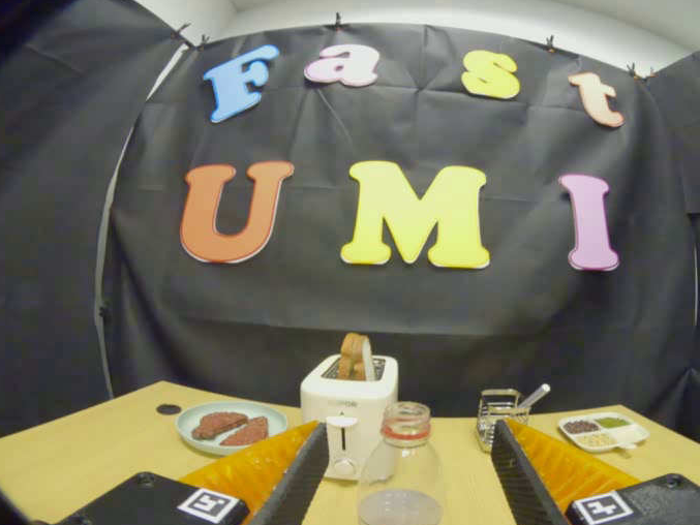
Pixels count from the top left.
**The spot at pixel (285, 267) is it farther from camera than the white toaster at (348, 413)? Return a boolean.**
True

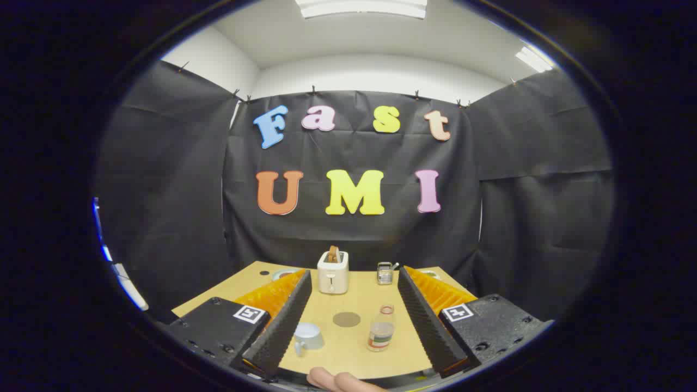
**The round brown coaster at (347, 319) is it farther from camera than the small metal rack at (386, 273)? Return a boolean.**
False

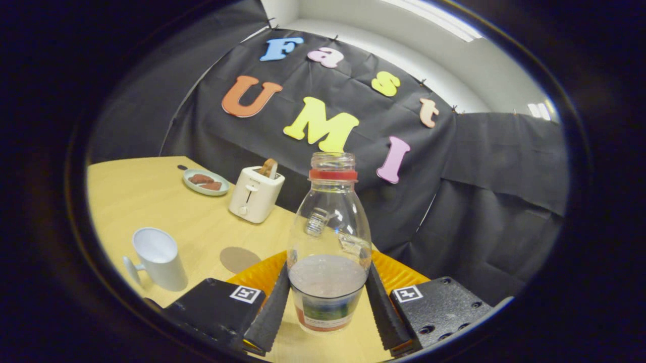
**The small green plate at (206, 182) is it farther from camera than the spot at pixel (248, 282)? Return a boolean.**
True

